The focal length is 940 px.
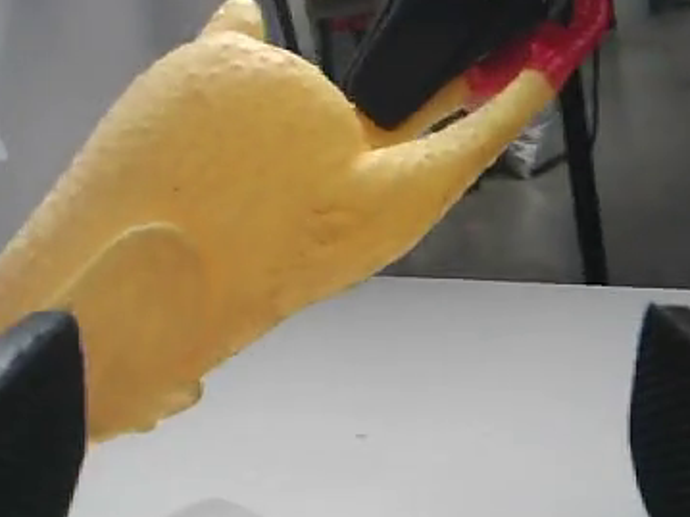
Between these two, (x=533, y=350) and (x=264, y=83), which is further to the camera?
(x=533, y=350)

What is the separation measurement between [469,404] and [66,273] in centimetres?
45.3

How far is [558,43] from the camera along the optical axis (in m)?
0.311

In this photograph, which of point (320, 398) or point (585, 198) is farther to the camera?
point (585, 198)

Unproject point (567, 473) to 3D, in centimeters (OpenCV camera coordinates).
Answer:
(13.0, 12.4, 57.0)

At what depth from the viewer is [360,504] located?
0.581 m

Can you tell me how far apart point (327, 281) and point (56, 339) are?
0.166 m

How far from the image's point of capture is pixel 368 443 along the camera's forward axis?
25.41 inches

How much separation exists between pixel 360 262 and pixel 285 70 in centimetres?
6.0

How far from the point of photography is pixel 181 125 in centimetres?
25.3

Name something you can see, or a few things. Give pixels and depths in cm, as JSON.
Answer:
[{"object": "chicken", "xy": [223, 225], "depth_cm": 26.0}]

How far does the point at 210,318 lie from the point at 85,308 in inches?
1.35

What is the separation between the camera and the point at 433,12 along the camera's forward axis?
1.101 feet

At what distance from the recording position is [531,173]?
2.909 metres

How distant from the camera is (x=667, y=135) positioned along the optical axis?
11.120ft

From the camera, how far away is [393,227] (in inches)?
10.74

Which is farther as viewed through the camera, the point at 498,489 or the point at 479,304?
the point at 479,304

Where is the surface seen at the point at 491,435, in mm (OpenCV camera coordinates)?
(94, 113, 625)
